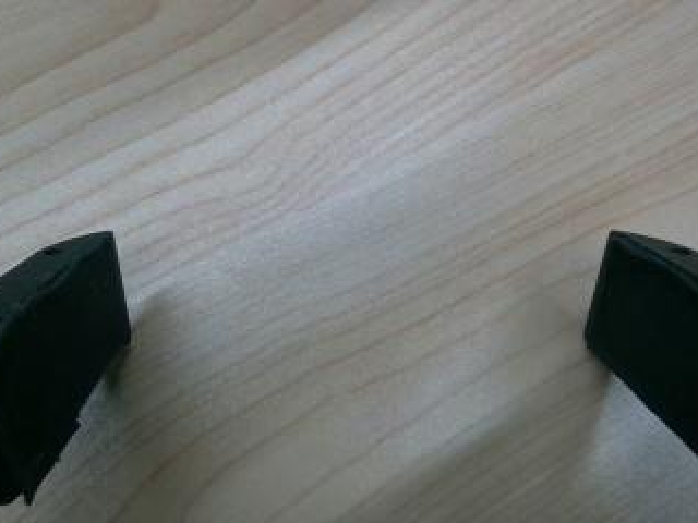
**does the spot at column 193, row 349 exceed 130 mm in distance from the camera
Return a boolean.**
false

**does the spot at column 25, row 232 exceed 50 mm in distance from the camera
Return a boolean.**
true

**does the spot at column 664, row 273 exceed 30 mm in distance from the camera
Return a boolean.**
true

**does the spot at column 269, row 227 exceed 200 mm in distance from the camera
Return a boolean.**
false

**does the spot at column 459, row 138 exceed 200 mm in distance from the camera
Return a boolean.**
false

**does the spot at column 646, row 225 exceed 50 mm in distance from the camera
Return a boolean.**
true

